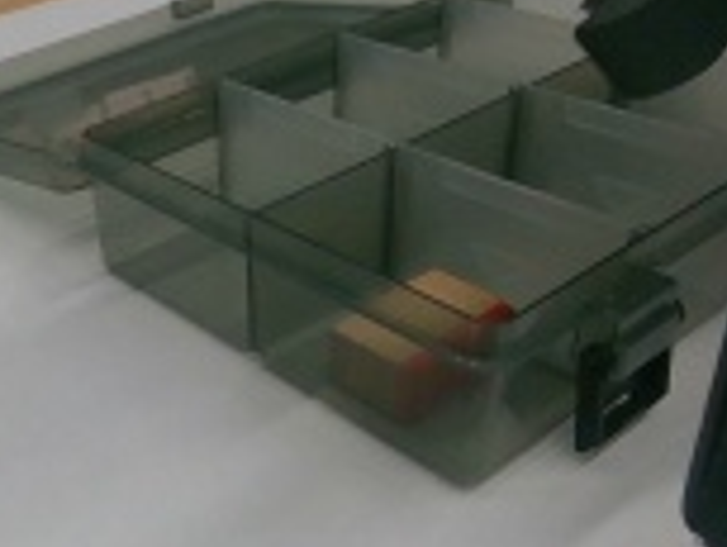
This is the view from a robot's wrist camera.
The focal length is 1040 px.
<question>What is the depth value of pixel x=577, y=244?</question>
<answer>About 23.6 cm</answer>
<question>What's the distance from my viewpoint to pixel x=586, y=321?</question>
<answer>About 21.4 cm</answer>
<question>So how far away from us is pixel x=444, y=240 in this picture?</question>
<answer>About 25.9 cm</answer>
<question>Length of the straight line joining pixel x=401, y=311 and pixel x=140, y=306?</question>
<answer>About 9.5 cm</answer>
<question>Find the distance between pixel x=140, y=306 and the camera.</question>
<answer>About 27.3 cm</answer>
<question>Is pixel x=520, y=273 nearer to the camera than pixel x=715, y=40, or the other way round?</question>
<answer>Pixel x=715, y=40</answer>
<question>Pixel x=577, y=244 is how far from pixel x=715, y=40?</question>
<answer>About 6.3 cm</answer>
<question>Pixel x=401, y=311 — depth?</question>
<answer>About 20.5 cm</answer>
